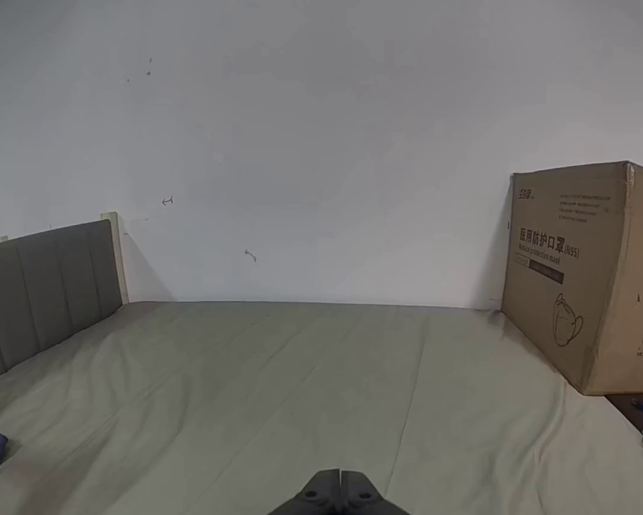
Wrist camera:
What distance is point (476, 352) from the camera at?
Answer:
0.758 m
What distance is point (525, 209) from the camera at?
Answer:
0.963 m
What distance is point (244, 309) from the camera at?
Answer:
1.120 m
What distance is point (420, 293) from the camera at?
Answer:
1.165 m
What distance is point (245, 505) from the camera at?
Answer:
0.326 m
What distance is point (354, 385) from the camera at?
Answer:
0.620 m
